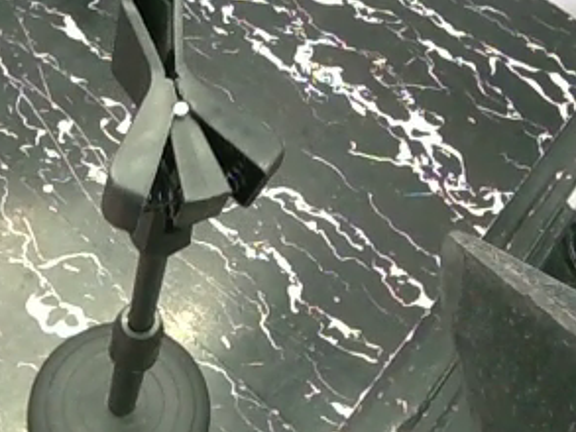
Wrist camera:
In the actual world, pixel <99, 154> is how far from pixel <368, 20>? About 28.9 centimetres
Camera-to-pixel <368, 20> range? About 70.4 centimetres
Distance of pixel <103, 158> from the lens? About 56.1 centimetres
Depth to pixel <99, 154>, please. About 56.2 centimetres
Length of the straight line joining pixel <356, 317> and pixel <103, 158>? About 21.6 centimetres
Of pixel <358, 232> and pixel <160, 105>, which sits deeper in the scene? Pixel <358, 232>
the depth at pixel <356, 317>? About 54.8 centimetres
What's the depth of pixel <323, 118> in this frame? About 63.0 centimetres
